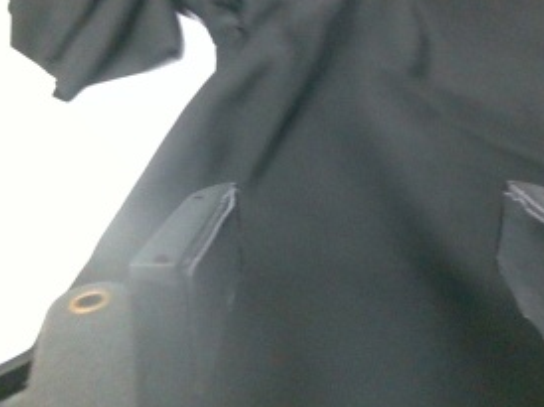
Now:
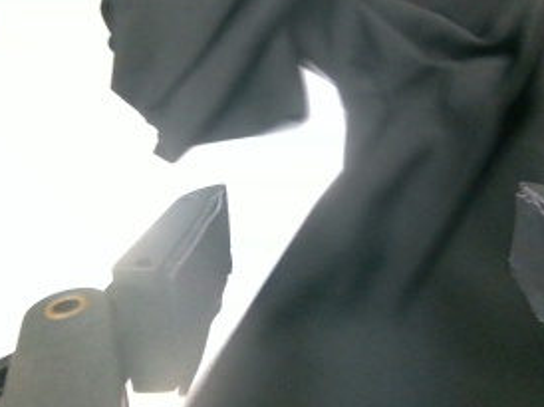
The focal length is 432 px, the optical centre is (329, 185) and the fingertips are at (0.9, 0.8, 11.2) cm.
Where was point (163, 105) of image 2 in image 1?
[58, 56]
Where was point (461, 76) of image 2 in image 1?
[304, 7]
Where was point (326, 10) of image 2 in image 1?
out of view
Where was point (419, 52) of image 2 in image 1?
out of view
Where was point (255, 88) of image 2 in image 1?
[137, 31]
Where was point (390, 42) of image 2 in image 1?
out of view
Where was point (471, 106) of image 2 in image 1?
[312, 31]
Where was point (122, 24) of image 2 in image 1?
out of view
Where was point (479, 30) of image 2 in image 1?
out of view
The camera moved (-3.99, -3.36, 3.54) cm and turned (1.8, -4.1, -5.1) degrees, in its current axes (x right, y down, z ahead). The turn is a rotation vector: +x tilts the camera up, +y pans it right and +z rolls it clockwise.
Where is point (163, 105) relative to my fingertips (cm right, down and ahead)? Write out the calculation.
Same point in image 1: (58, 56)
Lens distortion: small
Corrected for the turn = (58, 56) rotated by (-1.8, 4.1, 5.1) degrees = (113, 54)
Shift in y = 54 − 105 = -51 px
Pixels from centre = 54 − 185 = -131 px
Depth = (focal length × move down − pixels from centre × move ahead) / shift = (432 × (-3.36) − (-131) × 3.54) / (-51) = (-1451.52 − (-463.74)) / (-51) = -987.78 / (-51) = 19.4 cm
Right of the camera = (x − centre x) × depth / focal length = (163 − 329) × 19.4 / 432 = -7.5 cm
Down from the camera = (y − centre y) × depth / focal length = (105 − 185) × 19.4 / 432 = -3.6 cm
From the fingertips = (right, down, depth) − fingertips = (-7.5, -3.6, 19.4) − (0.9, 0.8, 11.2) = (-8.4, -4.4, 8.2) cm
Between the fingers? no
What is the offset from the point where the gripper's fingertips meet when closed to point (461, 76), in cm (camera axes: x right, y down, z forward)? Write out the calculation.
Same point in image 1: (304, 7)
Lens distortion: small
Corrected for the turn = (304, 7) rotated by (-1.8, 4.1, 5.1) degrees = (350, 23)
Shift in x = 350 − 461 = -111 px
Pixels from centre = 350 − 329 = 21 px
Depth = (focal length × move right − pixels from centre × move ahead) / shift = (432 × (-3.99) − 21 × 3.54) / (-111) = (-1723.68 − 74.34) / (-111) = -1798.02 / (-111) = 16.2 cm
Right of the camera = (x − centre x) × depth / focal length = (461 − 329) × 16.2 / 432 = 5.0 cm
Down from the camera = (y − centre y) × depth / focal length = (76 − 185) × 16.2 / 432 = -4.1 cm
From the fingertips = (right, down, depth) − fingertips = (5.0, -4.1, 16.2) − (0.9, 0.8, 11.2) = (4.1, -4.9, 5.0) cm
Between the fingers? no
